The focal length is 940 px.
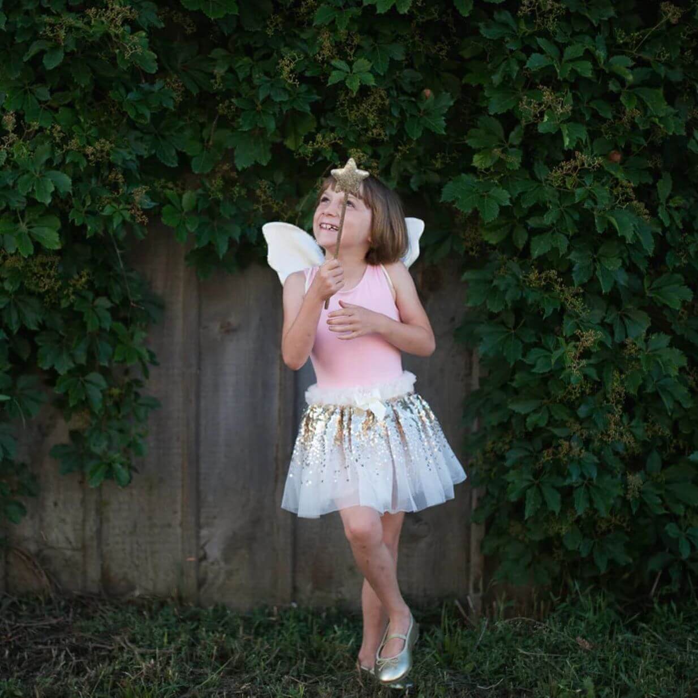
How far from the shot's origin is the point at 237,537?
335 cm

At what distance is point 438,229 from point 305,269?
592 millimetres

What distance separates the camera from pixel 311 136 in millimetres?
3027

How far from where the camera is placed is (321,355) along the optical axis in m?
2.63

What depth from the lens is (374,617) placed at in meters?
2.77

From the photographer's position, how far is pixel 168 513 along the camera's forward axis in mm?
3342

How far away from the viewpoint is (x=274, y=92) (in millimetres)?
2855

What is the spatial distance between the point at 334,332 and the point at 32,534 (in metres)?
1.50

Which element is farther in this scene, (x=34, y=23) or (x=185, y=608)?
(x=185, y=608)

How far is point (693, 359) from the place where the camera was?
309cm

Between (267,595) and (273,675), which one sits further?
(267,595)

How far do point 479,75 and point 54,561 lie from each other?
221 cm

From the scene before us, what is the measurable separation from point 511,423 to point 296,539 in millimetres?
885

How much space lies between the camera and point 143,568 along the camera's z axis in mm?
3359

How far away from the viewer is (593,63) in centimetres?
283

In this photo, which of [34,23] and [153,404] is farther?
[153,404]

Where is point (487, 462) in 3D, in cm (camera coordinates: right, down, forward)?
(47, 38, 316)

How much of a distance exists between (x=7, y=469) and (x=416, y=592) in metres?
1.49

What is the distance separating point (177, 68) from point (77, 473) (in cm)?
144

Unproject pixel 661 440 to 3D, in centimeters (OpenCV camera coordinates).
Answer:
(103, 30, 310)

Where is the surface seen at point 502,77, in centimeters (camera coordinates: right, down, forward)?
(46, -81, 281)
